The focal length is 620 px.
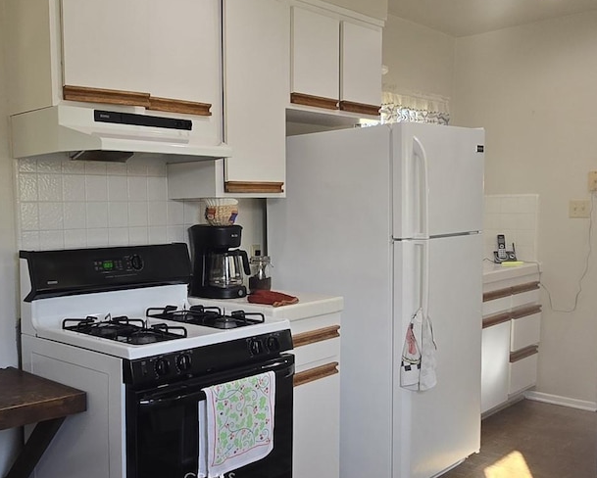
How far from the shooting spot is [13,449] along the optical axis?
7.18 feet

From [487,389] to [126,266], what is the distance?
2.22 meters

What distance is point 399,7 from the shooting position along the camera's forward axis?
365cm

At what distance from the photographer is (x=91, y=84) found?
6.61 ft

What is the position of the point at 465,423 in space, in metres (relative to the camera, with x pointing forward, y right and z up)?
(2.98, 0.80, -0.88)

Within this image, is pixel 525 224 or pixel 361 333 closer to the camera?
pixel 361 333

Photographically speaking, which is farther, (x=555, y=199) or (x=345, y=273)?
(x=555, y=199)

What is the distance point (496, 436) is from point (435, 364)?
1.12 m

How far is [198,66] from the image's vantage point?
2356 millimetres

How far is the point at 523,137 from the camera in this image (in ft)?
13.4

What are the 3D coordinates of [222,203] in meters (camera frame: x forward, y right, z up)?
(2.56, -0.31, 0.15)

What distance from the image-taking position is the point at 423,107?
161 inches

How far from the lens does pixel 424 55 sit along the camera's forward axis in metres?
4.10

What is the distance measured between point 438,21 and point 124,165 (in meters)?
2.41

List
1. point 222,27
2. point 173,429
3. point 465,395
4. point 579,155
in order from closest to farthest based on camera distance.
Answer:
1. point 173,429
2. point 222,27
3. point 465,395
4. point 579,155

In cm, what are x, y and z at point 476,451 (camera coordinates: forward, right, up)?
(311, 89, -106)

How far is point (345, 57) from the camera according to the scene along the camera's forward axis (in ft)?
9.59

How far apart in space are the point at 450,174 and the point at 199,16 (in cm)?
126

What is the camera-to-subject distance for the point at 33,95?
2041 mm

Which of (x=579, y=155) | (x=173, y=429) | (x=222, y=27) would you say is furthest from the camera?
(x=579, y=155)

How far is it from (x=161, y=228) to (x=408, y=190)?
1047 millimetres

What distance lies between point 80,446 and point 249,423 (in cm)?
53

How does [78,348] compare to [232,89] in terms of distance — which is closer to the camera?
[78,348]
